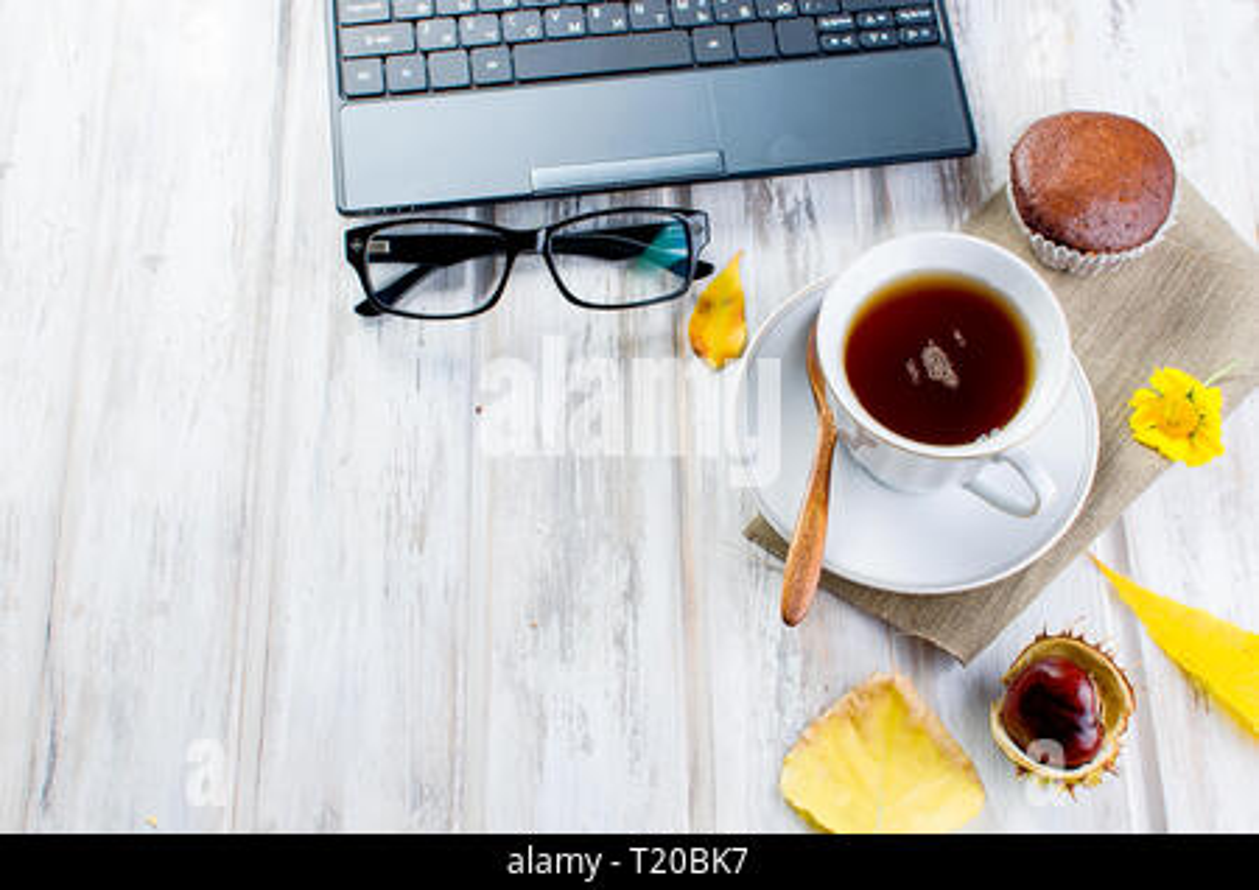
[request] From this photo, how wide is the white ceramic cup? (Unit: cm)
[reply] 8.8 cm
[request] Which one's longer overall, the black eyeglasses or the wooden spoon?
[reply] The black eyeglasses
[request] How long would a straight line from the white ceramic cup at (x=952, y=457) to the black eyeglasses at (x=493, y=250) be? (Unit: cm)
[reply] 21.0 cm
